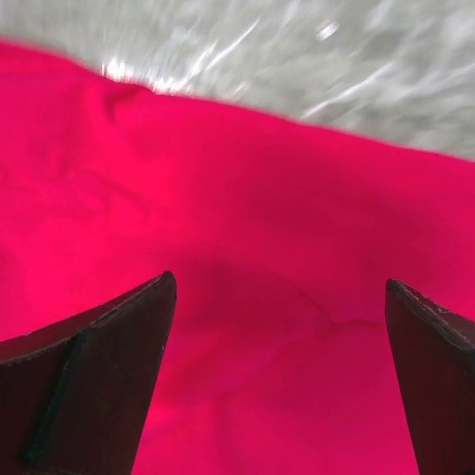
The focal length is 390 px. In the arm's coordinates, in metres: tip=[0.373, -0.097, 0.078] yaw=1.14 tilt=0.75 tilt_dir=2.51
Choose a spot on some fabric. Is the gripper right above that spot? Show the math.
Fabric: at (281, 222)
Where the gripper would land: (264, 258)
Gap right in the image ≈ 0.009 m
Gap up in the image ≈ 0.019 m
Image right, in the arm's axes = (cos(yaw), sin(yaw)) = (cos(1.14), sin(1.14)) = (0.418, 0.909)
Image up, in the arm's axes = (-sin(yaw), cos(yaw)) = (-0.909, 0.418)
Move = gap right * image right + gap up * image up = 0.009 * (0.418, 0.909) + 0.019 * (-0.909, 0.418) = (-0.014, 0.016) m
New position = tip + move = (0.373, -0.097) + (-0.014, 0.016) = (0.359, -0.081) m
Distance to move = sqrt((-0.014)^2 + 0.016^2) = 0.021 m
Lined up (within 0.02 m)? 0.021 >= 0.02, so no
